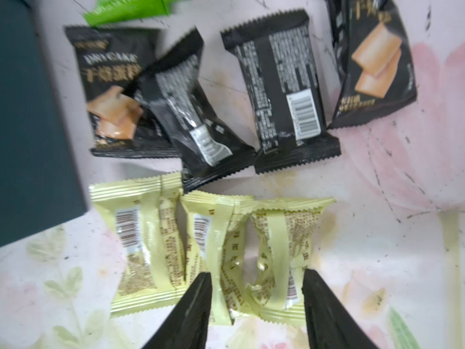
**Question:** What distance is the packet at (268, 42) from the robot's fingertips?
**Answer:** roughly 12.3 cm

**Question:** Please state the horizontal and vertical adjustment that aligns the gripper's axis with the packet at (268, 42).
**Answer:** right: 0.7 cm / up: 10.0 cm

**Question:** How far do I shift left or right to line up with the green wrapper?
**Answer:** left: 9.7 cm

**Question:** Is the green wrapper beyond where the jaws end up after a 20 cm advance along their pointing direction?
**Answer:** no

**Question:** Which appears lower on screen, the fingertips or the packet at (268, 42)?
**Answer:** the fingertips

